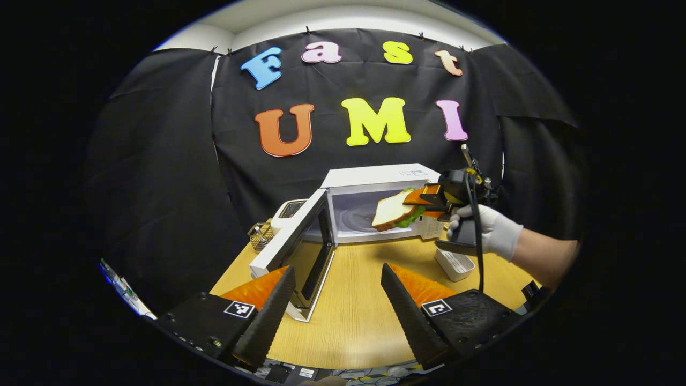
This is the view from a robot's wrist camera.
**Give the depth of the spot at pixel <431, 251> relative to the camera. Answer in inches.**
19.2 inches

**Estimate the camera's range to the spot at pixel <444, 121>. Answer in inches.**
29.5 inches

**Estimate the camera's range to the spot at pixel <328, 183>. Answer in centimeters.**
53.4 centimeters

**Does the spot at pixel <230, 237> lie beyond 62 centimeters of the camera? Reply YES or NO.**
YES

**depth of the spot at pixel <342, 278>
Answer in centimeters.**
43.5 centimeters

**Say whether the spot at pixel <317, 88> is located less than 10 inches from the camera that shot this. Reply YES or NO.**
NO

